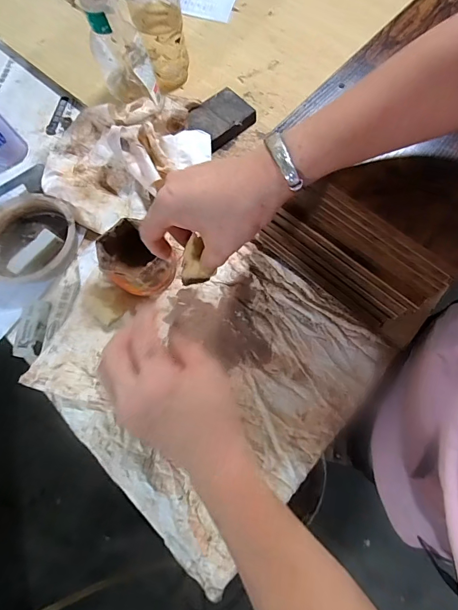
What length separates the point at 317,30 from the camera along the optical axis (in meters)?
0.638

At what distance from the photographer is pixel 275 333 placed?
0.495 meters

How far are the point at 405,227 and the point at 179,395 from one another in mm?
217

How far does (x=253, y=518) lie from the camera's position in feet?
0.978

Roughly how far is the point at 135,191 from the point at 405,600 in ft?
4.442

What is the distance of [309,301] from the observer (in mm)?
503

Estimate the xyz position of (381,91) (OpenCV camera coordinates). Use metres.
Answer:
(0.097, -0.137, 0.216)

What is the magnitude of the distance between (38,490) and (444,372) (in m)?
1.363

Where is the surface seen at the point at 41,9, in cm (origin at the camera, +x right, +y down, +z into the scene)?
(-35.2, -56.2, 70.0)

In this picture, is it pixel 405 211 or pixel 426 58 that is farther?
pixel 405 211

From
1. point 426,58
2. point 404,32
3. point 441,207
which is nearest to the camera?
point 426,58

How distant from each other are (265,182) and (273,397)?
29.7 cm

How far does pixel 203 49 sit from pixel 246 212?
1.786 ft

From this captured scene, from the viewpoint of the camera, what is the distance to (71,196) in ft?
1.798

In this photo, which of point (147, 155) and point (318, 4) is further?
point (318, 4)

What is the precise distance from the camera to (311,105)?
32.5 centimetres

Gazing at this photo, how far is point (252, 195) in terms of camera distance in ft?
0.861

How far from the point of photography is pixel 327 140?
0.237 meters

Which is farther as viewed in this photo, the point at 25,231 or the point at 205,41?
the point at 205,41

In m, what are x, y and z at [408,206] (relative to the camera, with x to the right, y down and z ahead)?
(0.148, -0.082, 0.288)

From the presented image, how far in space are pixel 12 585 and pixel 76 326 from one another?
1.126m

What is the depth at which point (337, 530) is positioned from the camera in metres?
1.202

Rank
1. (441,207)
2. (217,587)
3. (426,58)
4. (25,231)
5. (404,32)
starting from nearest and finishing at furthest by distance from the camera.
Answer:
(426,58) → (441,207) → (404,32) → (217,587) → (25,231)
